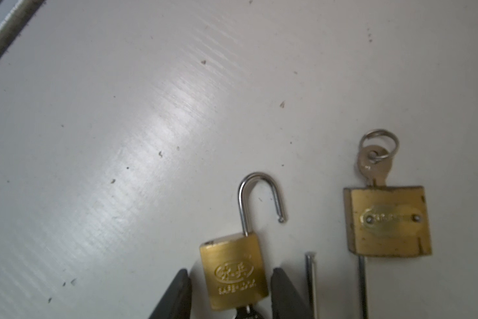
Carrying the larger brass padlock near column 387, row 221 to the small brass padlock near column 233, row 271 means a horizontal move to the left in the frame.
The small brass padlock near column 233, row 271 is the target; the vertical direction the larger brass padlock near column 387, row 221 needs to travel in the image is down.
